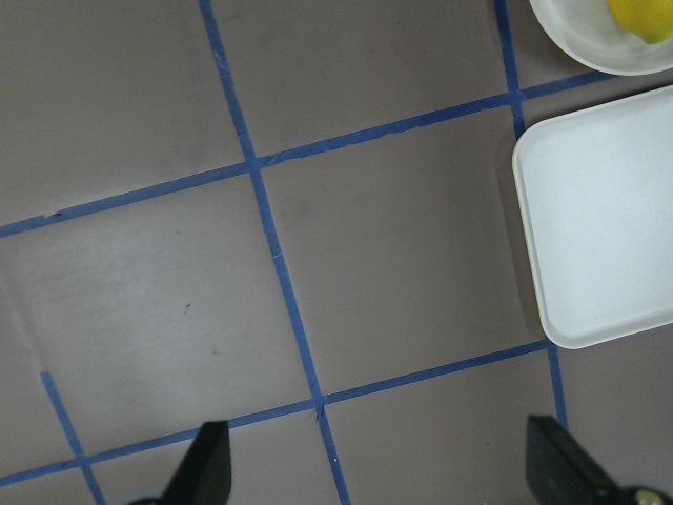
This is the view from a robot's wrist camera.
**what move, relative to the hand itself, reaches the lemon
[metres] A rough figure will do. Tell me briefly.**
Looks like 0.23 m to the right, 0.22 m up and 0.25 m forward.

